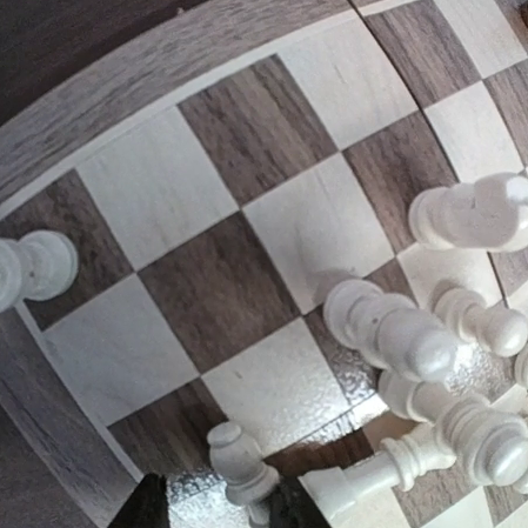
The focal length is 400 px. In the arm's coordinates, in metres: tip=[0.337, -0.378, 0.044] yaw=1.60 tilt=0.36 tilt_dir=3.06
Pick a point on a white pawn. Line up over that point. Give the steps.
White pawn: at (235, 459)
Spot straight below the gripper: (220, 487)
Error right in the picture ≈ 0.004 m
Error up in the picture ≈ 0.009 m
Picture right, in the arm's axes = (cos(yaw), sin(yaw)) = (cos(1.60), sin(1.60)) = (-0.029, 1.000)
Picture up, in the arm's axes = (-sin(yaw), cos(yaw)) = (-1.000, -0.029)
Move = error right * picture right + error up * picture up = 0.004 * (-0.029, 1.000) + 0.009 * (-1.000, -0.029) = (-0.009, 0.004) m
Target = tip + move = (0.337, -0.378) + (-0.009, 0.004) = (0.328, -0.374) m
Distance to move = sqrt((-0.009)^2 + 0.004^2) = 0.010 m
Already lined up (within 0.02 m)? 0.010 < 0.02, so yes
